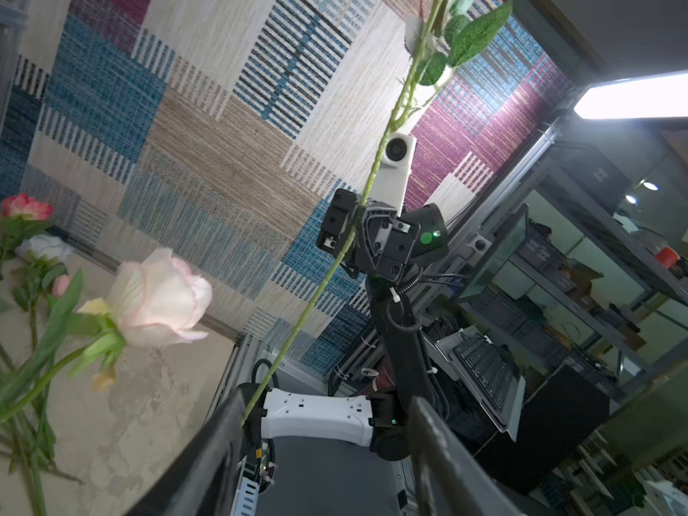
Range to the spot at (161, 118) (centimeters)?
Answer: 60.6
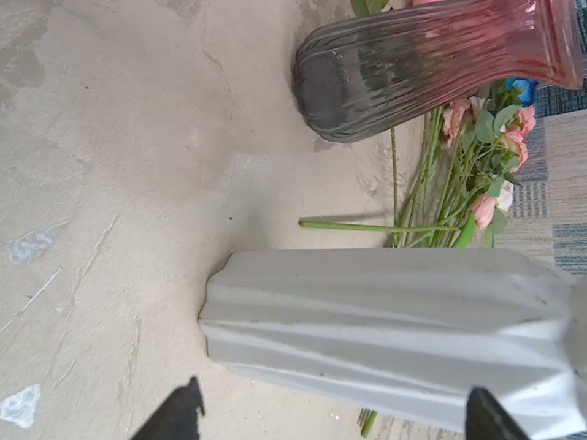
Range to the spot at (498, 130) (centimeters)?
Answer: 56.0
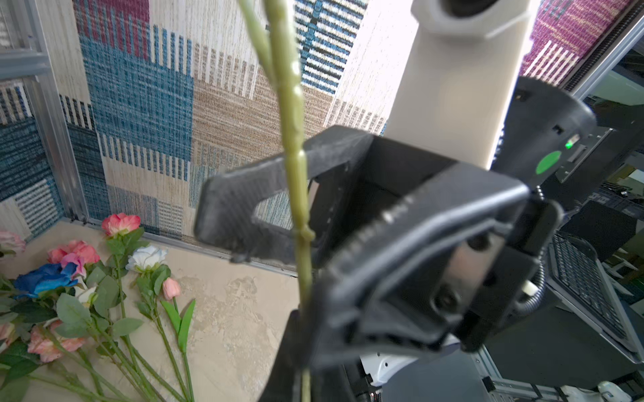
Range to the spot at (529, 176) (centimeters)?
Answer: 14.0
